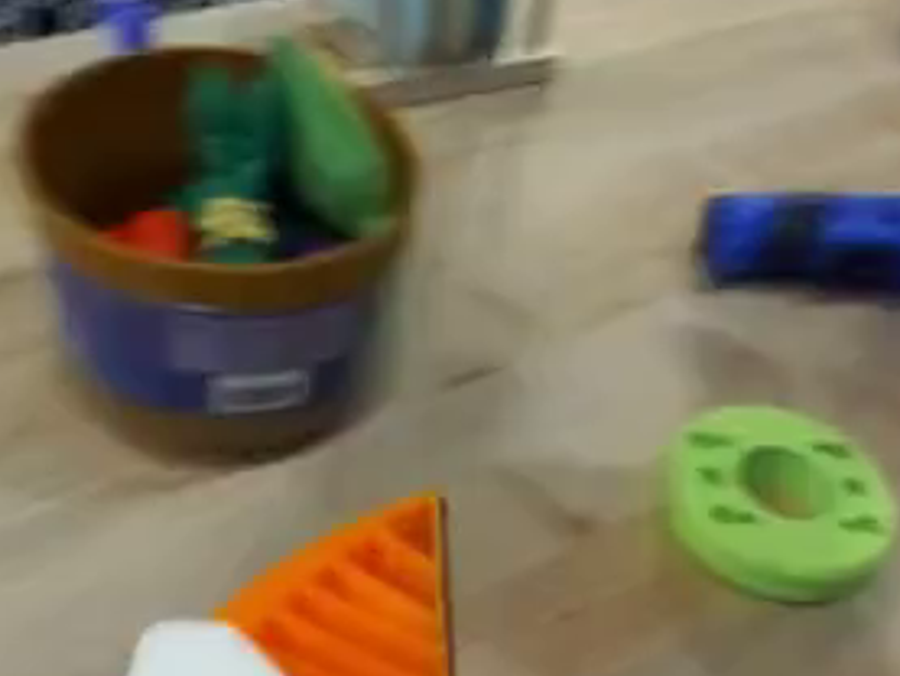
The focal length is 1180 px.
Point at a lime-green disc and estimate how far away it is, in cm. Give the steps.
Position in the image: (774, 489)
Opposite edges: (667, 503), (895, 503)
Span in the image = 895 − 667 = 228 px
True span ≈ 9.0 cm
Distance from the camera = focal length × true span / span in the image = 1180 × 9.0 / 228 = 46.6 cm
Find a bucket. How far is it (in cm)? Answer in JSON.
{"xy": [219, 349], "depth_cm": 38.9}
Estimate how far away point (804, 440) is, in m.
0.470
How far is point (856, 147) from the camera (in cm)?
68.1
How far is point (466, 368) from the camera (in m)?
0.499
